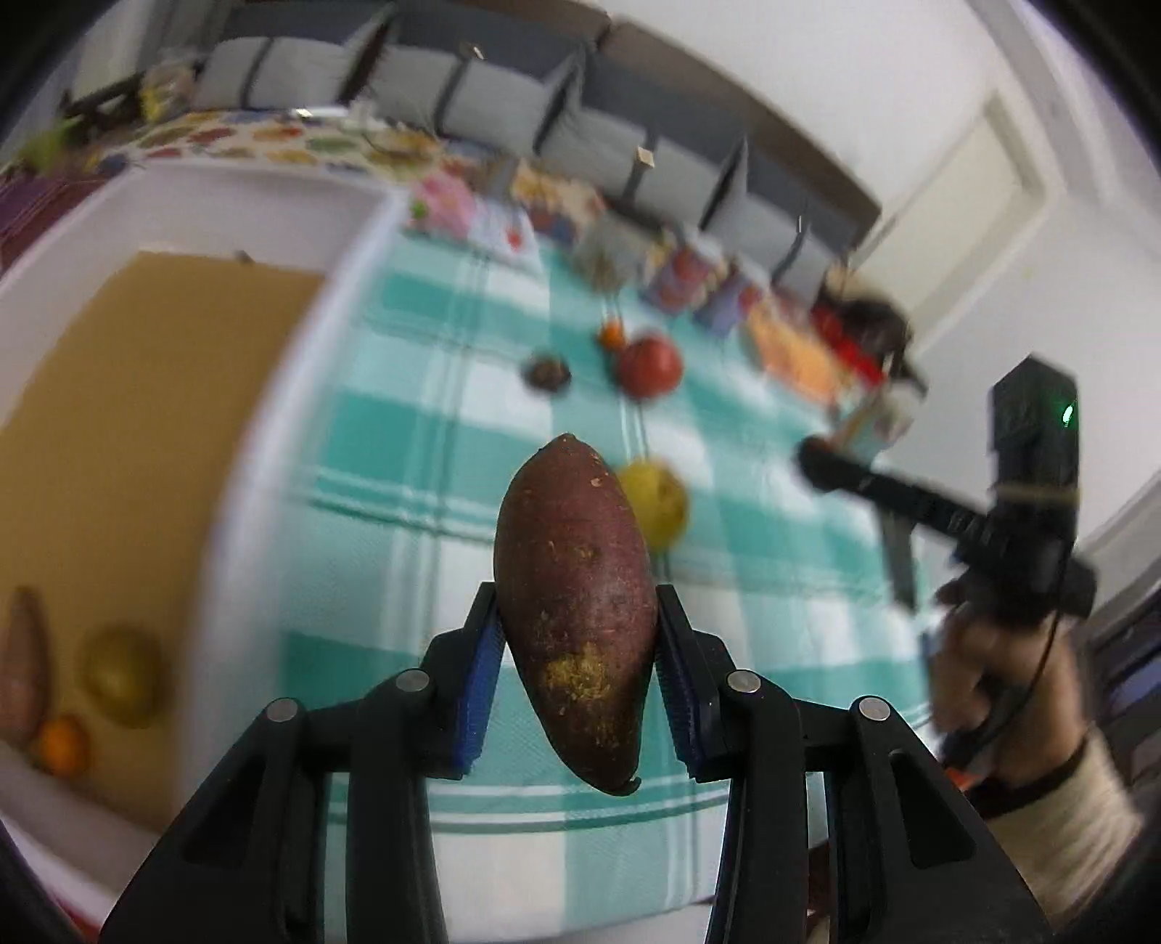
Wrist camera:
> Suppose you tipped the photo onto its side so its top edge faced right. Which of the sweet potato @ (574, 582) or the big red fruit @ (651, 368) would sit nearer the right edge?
the big red fruit
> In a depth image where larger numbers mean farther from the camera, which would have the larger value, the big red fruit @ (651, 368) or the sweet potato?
the big red fruit
